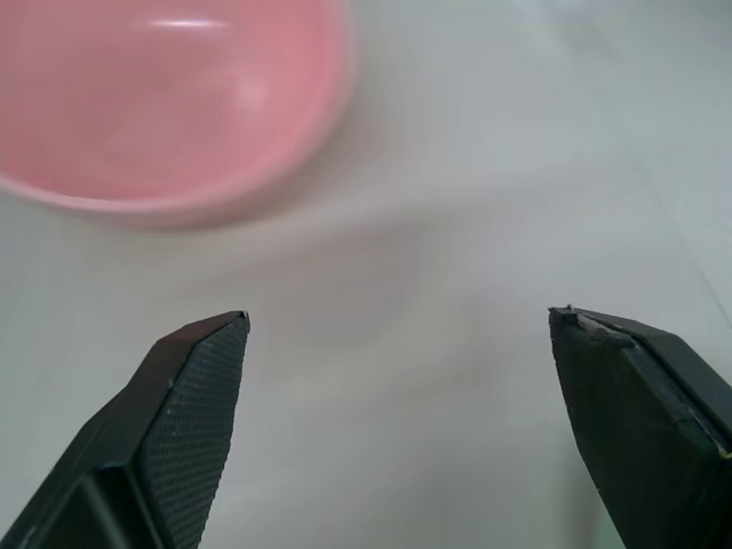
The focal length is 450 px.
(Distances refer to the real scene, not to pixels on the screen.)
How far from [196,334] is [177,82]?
158mm

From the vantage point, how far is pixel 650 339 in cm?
7.4

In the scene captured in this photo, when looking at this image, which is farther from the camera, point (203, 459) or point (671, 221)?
point (671, 221)

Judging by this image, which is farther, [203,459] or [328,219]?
[328,219]

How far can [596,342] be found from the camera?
79mm

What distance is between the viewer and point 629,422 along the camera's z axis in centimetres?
6.9

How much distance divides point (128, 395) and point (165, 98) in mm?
166

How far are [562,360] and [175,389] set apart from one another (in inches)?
2.93

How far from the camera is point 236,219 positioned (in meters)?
0.184

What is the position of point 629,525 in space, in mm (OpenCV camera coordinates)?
(42, 39, 69)

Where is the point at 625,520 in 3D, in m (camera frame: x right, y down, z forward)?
(0.042, 0.039, 0.070)

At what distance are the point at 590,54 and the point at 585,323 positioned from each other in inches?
10.13

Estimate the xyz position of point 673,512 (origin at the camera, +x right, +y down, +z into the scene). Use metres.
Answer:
(0.043, 0.033, 0.061)

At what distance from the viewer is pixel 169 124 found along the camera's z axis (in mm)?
190

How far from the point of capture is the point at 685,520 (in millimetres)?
60

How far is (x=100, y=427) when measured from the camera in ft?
0.198

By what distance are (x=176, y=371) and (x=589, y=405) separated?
0.234ft

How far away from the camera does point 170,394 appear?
0.065 m

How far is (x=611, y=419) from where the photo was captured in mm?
74
